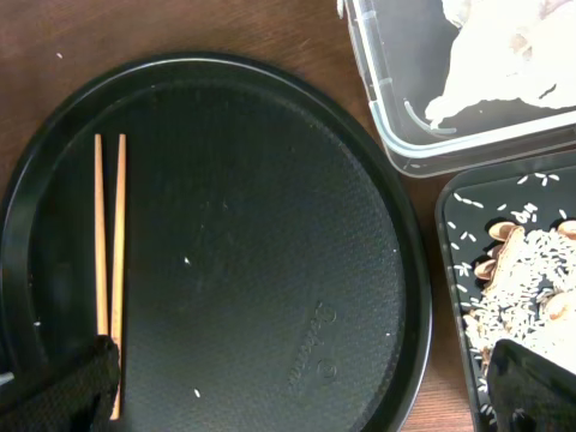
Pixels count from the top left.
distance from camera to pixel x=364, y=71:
0.27 m
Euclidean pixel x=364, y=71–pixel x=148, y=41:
0.18 m
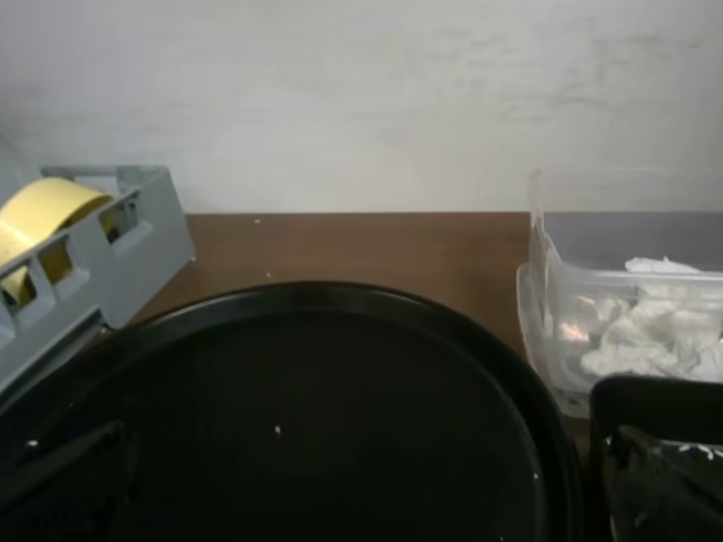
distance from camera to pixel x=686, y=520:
0.07 m
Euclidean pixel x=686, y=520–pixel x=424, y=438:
0.24 m
